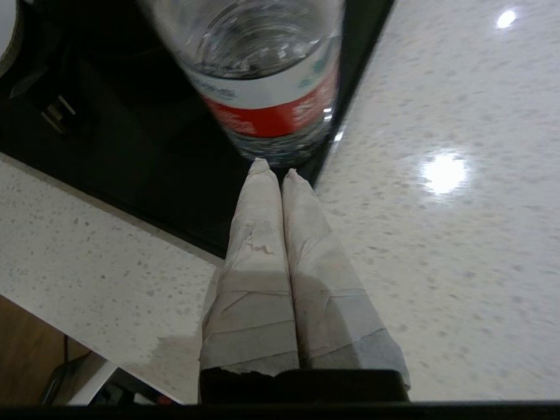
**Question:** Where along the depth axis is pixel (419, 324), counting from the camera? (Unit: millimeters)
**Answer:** 202 mm

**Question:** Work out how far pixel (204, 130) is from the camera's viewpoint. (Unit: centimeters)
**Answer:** 23.3 cm

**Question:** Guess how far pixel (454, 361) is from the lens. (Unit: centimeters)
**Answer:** 19.7 cm

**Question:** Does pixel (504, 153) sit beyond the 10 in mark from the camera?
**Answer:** No

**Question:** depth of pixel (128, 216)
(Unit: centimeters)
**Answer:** 23.2 cm

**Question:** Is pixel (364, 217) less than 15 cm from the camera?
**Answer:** No

